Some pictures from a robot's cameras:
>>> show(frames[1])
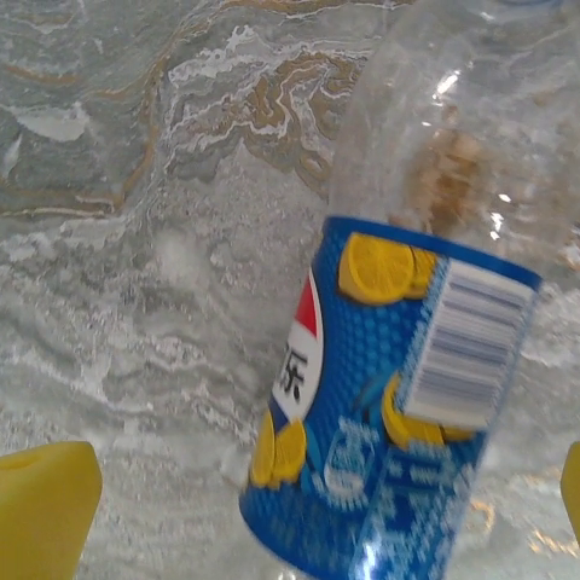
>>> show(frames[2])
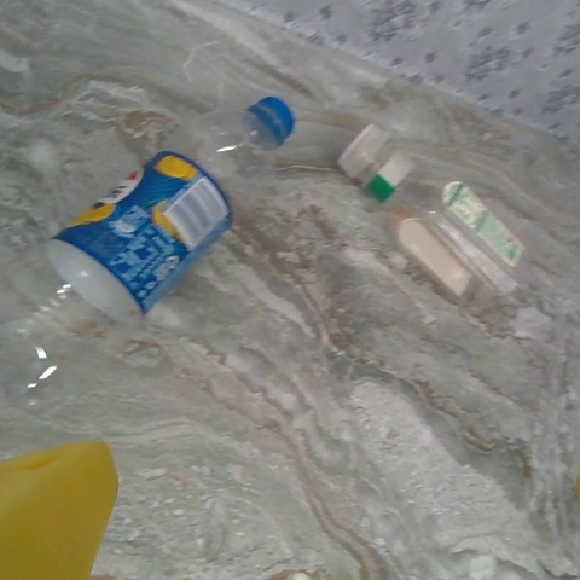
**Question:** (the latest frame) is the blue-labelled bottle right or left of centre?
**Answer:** left

